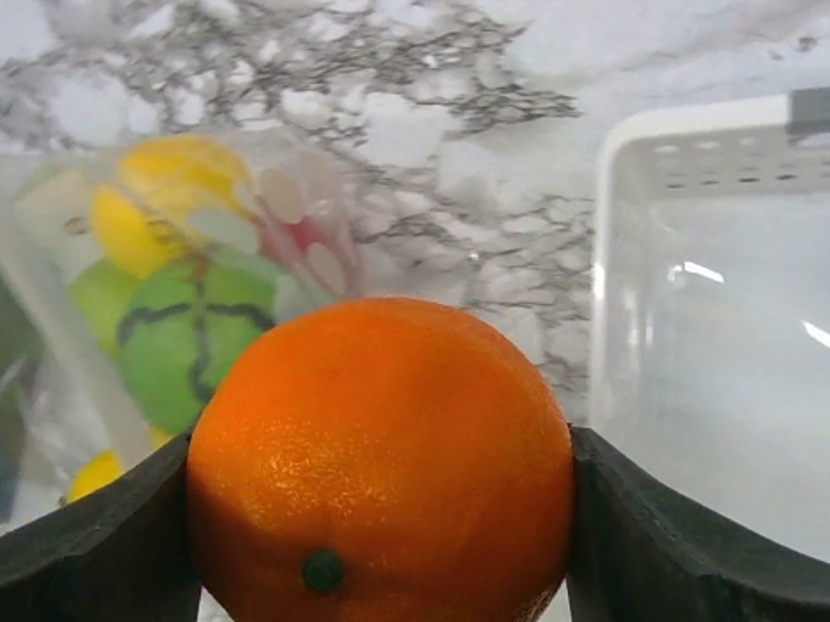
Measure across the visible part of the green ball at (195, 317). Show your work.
Physical size ≈ 5.9 cm
Endpoints: (132, 394), (237, 269)
Size in pixels = sqrt((237 - 132)^2 + (394 - 269)^2) = 163 px
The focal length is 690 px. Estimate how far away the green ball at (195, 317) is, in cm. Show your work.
Depth = focal length * physical size / size in pixels = 690 * 5.9 / 163 = 25.0 cm
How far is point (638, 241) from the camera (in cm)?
32.7
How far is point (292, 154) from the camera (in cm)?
37.0
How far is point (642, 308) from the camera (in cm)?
32.9
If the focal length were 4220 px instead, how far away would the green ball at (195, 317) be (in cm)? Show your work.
Depth = focal length * physical size / size in pixels = 4220 * 5.9 / 163 = 152.7 cm
